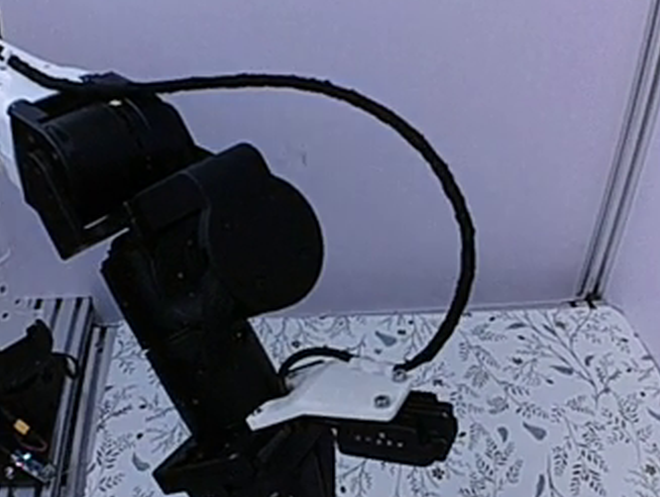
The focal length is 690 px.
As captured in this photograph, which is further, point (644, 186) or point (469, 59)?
point (644, 186)

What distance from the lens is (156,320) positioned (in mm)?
323

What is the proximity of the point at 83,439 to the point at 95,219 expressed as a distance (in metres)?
0.479

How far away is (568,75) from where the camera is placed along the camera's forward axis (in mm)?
812

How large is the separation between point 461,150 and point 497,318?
23.5 cm

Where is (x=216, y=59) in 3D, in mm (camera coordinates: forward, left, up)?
(754, 129, 214)

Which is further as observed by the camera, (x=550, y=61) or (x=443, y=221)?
(x=443, y=221)

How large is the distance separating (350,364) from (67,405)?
0.532m

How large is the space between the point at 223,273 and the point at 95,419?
551mm

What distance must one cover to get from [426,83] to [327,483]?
0.562 meters

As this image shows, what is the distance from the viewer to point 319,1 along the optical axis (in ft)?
2.396

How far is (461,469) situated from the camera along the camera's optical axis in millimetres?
698

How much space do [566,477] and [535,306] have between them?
1.175ft

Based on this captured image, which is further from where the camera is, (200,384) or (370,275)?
(370,275)

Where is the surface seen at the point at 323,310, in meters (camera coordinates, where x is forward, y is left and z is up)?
(0.958, 0.008, -0.086)

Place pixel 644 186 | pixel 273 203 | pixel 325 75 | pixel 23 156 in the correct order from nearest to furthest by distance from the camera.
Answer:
pixel 273 203 < pixel 23 156 < pixel 325 75 < pixel 644 186

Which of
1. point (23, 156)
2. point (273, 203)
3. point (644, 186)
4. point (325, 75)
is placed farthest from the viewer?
point (644, 186)

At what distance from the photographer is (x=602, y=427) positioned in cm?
74.6

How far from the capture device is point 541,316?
0.917m

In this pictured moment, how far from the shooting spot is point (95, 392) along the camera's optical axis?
76.7 cm

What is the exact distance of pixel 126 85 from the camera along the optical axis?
1.107ft

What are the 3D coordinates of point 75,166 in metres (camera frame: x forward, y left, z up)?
(0.304, 0.118, 0.038)

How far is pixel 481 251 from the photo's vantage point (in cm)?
94.2
